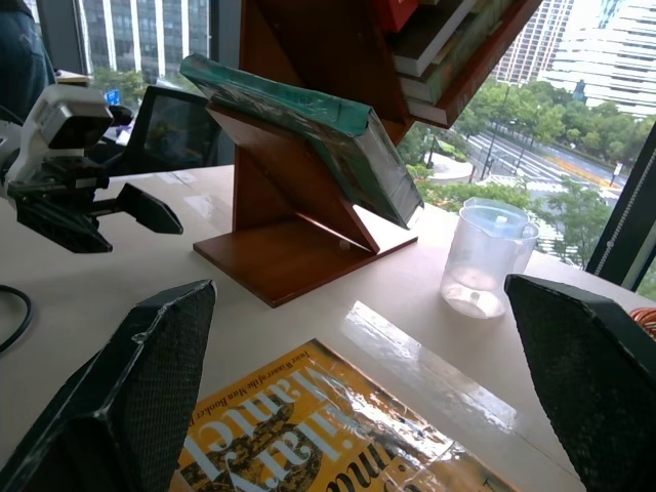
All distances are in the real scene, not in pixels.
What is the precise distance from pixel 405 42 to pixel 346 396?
0.329 meters

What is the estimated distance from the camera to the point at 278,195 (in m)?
0.569

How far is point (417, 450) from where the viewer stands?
0.849ft

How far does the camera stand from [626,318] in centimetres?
7.0

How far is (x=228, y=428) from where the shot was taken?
25.6 centimetres

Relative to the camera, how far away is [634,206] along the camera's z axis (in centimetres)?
68.5

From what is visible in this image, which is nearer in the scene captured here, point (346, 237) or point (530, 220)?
point (530, 220)

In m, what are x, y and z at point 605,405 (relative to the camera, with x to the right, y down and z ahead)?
(0.046, 0.027, 0.066)

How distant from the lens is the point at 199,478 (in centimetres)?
22.6

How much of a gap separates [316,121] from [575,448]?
0.861ft

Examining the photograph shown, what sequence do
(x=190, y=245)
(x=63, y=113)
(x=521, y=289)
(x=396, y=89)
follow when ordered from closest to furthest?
(x=521, y=289), (x=63, y=113), (x=396, y=89), (x=190, y=245)

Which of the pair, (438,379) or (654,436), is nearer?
(654,436)

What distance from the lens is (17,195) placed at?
0.943 ft

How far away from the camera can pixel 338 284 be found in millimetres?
462

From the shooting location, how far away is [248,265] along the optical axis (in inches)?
18.27

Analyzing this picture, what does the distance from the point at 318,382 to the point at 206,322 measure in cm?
22.4

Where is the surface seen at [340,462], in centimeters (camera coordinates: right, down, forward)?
(1.0, 13.4, 24.4)

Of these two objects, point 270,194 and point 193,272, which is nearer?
point 193,272

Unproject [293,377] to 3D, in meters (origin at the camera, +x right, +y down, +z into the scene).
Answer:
(-0.023, 0.101, 0.303)

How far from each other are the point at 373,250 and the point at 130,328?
1.511 ft

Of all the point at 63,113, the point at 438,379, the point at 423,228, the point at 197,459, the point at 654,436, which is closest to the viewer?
the point at 654,436

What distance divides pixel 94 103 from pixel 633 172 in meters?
0.803

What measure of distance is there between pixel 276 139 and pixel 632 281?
2.311ft
